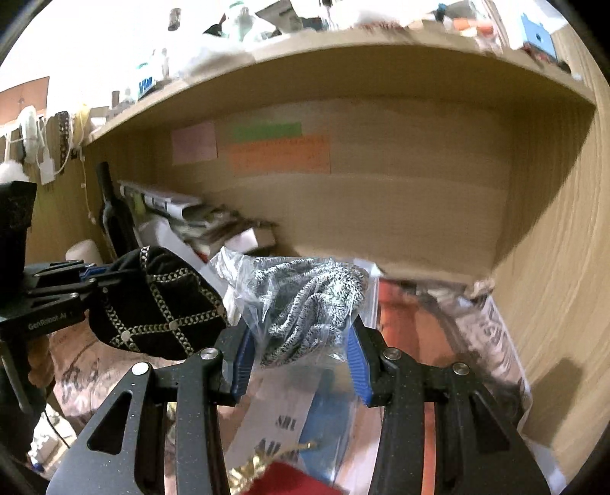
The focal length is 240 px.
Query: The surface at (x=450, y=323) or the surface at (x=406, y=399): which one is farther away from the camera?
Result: the surface at (x=450, y=323)
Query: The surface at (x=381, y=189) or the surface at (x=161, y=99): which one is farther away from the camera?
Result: the surface at (x=381, y=189)
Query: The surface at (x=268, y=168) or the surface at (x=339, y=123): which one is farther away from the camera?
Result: the surface at (x=268, y=168)
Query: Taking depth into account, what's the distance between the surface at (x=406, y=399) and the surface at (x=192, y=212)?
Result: approx. 449mm
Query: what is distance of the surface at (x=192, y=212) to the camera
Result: approx. 417mm
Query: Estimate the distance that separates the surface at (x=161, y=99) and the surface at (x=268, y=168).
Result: approx. 250mm
